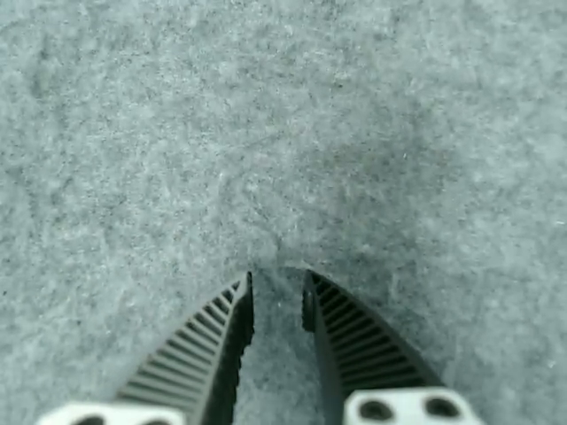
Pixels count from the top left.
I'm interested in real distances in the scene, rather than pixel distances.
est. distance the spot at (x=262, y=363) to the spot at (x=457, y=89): 0.127m.
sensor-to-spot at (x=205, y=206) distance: 0.148m.
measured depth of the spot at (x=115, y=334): 0.138m.
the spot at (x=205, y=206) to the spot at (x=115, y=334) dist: 0.054m.
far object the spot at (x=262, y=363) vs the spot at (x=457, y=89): The spot at (x=457, y=89).
